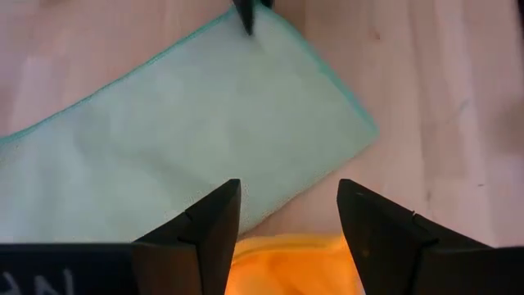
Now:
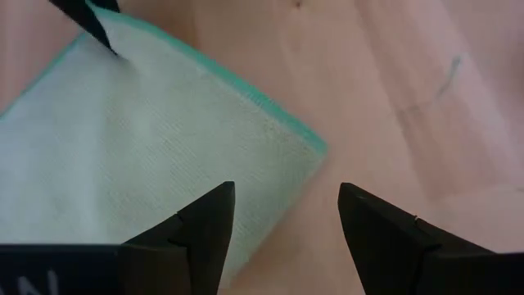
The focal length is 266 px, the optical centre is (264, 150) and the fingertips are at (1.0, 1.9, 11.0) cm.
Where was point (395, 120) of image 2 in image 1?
[418, 129]
